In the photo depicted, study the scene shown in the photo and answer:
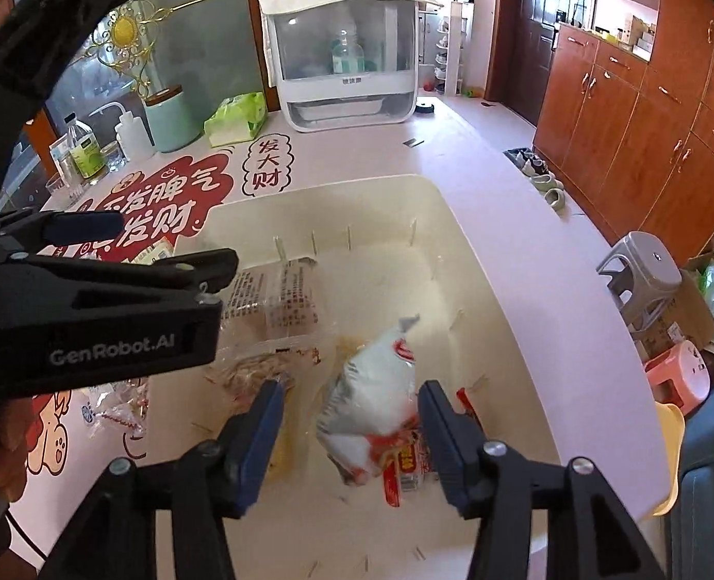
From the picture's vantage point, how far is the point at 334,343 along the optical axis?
235 millimetres

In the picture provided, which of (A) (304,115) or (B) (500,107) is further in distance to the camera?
(B) (500,107)

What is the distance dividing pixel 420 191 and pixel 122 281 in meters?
0.27

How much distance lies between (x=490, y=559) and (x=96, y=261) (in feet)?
0.43

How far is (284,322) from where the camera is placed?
0.23 metres

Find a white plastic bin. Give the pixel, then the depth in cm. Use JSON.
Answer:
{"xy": [500, 322], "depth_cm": 19.5}

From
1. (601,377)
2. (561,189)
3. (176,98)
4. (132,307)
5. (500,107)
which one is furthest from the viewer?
(500,107)

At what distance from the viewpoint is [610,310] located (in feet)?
0.94

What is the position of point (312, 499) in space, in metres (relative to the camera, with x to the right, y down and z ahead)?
(-0.033, 0.157, 0.198)

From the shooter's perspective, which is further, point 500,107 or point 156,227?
point 500,107

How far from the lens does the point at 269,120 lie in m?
0.59

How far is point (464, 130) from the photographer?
0.54 metres

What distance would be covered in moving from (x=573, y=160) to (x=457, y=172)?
167.8 cm

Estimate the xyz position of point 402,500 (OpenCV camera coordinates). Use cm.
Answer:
(3.5, 15.6, 19.6)

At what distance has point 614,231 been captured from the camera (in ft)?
4.24

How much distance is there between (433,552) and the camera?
0.548 ft

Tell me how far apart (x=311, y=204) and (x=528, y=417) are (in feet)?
0.83

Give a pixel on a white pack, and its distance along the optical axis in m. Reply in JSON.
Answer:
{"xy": [376, 393], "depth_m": 0.144}

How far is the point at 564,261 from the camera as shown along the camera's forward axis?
333mm
